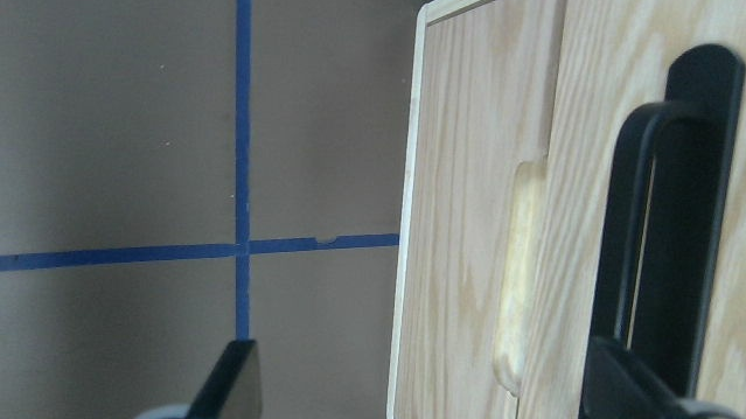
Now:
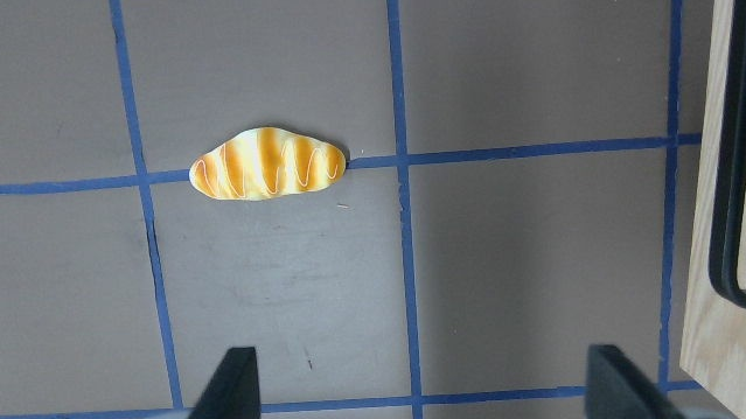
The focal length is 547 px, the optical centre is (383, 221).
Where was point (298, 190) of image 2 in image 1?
out of view
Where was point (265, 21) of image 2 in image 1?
out of view
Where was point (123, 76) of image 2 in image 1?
out of view
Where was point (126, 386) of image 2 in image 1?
out of view
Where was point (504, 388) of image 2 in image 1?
out of view
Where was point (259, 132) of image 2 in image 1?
out of view
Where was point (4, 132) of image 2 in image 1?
out of view
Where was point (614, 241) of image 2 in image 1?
[172, 372]
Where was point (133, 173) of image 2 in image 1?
out of view
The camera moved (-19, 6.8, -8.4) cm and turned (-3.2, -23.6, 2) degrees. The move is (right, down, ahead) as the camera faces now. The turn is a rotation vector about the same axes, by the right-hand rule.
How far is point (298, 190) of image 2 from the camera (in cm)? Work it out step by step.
Match in image 1: out of view, so can't triangulate
Depth ≈ 47.1 cm
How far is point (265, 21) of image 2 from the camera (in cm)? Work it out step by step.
Match in image 1: out of view, so can't triangulate
Depth ≈ 46.7 cm
